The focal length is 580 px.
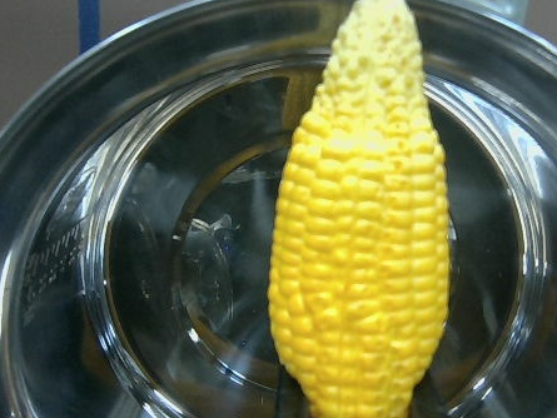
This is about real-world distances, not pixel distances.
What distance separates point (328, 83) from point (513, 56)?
5.6 cm

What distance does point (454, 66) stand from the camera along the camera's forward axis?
164 mm

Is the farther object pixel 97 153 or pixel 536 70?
pixel 97 153

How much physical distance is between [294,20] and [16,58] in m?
0.185

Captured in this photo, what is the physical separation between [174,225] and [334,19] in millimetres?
138

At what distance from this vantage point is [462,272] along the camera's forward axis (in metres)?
0.265

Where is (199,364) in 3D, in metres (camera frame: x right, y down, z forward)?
(-0.037, 0.074, 0.281)

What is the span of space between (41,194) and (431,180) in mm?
116

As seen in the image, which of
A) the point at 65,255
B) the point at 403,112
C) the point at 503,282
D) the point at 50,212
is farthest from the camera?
the point at 503,282

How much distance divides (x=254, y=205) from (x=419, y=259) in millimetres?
140

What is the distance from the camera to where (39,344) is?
209mm

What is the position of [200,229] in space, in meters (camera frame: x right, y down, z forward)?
(-0.036, 0.009, 0.269)

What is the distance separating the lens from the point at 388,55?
132 mm

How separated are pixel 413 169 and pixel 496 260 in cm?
14.4

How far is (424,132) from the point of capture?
132 mm

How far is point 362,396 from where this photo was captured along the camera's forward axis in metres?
0.135

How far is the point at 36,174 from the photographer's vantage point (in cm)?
17.3

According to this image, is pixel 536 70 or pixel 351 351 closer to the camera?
pixel 351 351

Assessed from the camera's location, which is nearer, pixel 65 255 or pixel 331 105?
pixel 331 105

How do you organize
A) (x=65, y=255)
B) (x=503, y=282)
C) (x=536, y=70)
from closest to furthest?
(x=536, y=70), (x=65, y=255), (x=503, y=282)

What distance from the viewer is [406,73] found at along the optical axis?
13.2 centimetres

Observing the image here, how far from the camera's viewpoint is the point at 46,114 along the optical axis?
0.539 ft

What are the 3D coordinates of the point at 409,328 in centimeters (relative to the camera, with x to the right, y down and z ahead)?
(3.0, 2.8, 13.3)
